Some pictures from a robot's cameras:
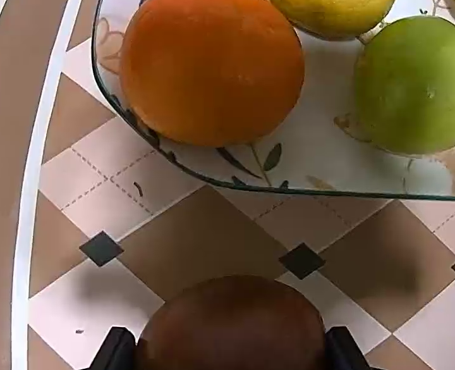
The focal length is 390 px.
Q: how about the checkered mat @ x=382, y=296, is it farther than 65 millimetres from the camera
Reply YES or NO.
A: YES
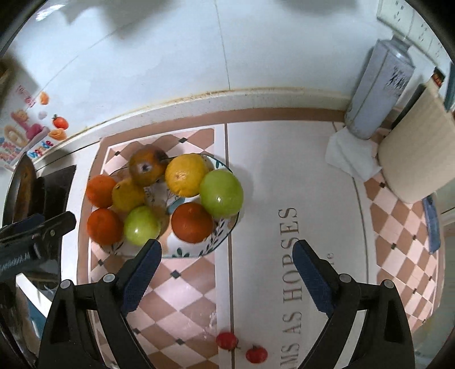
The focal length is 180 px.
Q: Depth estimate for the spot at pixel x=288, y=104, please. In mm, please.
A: 309 millimetres
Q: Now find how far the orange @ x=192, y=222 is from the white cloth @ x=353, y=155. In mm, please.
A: 290 millimetres
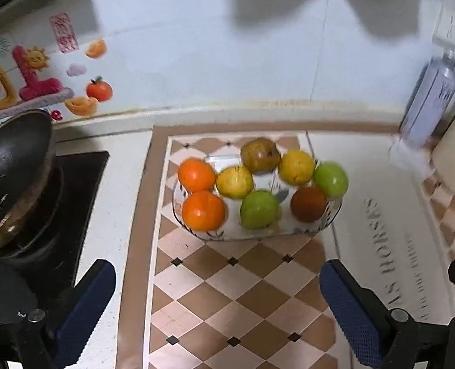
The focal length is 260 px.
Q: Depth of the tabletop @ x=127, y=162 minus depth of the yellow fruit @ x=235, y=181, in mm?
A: 104 millimetres
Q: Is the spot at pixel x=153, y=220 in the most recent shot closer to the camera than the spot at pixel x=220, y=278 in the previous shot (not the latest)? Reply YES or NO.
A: NO
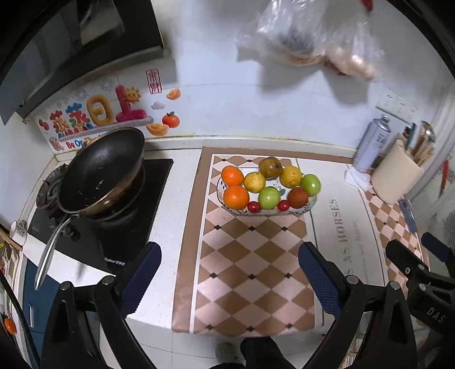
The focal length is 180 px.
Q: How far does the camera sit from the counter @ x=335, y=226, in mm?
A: 403 millimetres
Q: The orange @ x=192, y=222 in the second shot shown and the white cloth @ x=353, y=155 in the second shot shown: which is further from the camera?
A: The white cloth
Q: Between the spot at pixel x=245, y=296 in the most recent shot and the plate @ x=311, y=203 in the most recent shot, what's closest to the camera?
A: The spot at pixel x=245, y=296 in the most recent shot
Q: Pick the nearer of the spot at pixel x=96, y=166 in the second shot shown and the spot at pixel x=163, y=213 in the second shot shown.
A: The spot at pixel x=163, y=213 in the second shot shown
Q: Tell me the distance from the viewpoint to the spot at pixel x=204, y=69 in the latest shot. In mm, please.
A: 379 millimetres
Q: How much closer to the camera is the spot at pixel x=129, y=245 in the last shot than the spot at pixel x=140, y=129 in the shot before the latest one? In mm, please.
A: 157 millimetres
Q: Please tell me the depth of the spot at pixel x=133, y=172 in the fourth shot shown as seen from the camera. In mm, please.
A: 356 millimetres
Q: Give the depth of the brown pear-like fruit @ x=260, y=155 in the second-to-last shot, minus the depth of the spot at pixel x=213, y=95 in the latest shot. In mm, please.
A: -64 millimetres
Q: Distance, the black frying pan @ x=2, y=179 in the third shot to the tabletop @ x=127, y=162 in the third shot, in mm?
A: 291 millimetres
